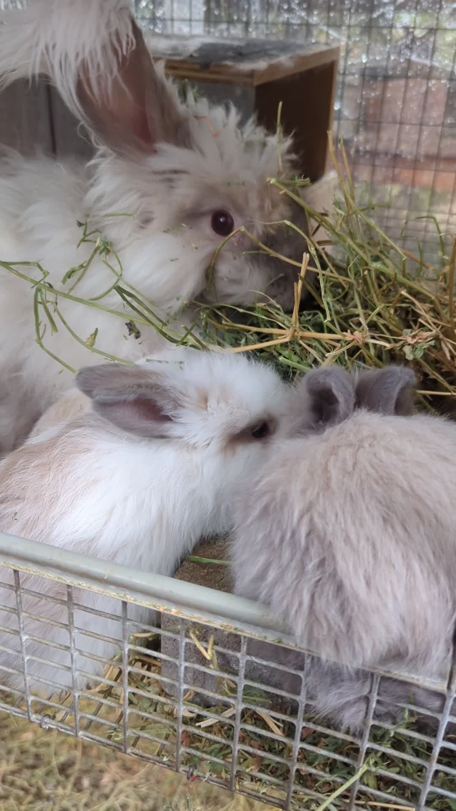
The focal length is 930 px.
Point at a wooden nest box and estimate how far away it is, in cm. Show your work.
Location: (264, 83)
Endpoints: (145, 33), (332, 116)
Span in pixels = √((332 − 145)² + (116 − 33)²) = 205 px
Actual span ≈ 21.0 cm
Depth = focal length × actual span / span in pixels = 930 × 21.0 / 205 = 95.3 cm
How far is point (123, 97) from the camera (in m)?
0.81
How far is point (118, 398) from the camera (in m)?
0.69
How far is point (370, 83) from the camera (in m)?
0.98
